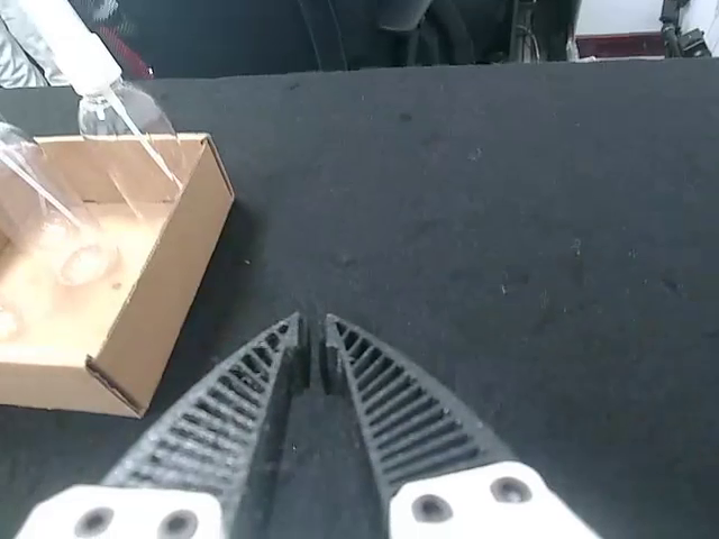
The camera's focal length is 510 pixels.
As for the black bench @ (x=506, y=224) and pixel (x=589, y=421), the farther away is the black bench @ (x=506, y=224).
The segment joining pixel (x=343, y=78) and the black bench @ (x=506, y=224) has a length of 19.9 centimetres.
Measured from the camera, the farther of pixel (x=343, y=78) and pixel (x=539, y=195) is pixel (x=343, y=78).
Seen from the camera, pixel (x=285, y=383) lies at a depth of 11.3 centimetres.
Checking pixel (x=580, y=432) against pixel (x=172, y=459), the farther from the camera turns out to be pixel (x=580, y=432).
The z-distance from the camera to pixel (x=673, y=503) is 18.3 centimetres.
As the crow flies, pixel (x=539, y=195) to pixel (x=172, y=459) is 25.5 centimetres.
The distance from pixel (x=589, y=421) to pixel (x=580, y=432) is 0.6 centimetres.
